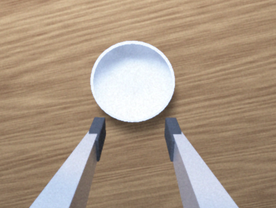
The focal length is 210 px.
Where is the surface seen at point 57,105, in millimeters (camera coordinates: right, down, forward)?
(-115, 3, 304)

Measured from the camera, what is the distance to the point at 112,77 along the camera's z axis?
0.931 feet

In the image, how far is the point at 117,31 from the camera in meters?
0.266

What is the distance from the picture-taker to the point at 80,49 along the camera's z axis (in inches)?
10.78

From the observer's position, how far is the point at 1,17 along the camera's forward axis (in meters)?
0.258

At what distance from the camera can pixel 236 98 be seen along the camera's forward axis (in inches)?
11.84

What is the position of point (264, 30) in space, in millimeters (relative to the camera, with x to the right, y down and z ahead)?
(162, -94, 266)

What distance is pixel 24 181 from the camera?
35.4cm

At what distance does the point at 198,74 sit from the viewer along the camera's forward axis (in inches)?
11.31

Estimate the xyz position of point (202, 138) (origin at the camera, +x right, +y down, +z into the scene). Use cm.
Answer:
(9.9, 5.2, 32.5)

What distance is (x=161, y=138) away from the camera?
325 millimetres

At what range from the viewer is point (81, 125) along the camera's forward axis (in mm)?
316
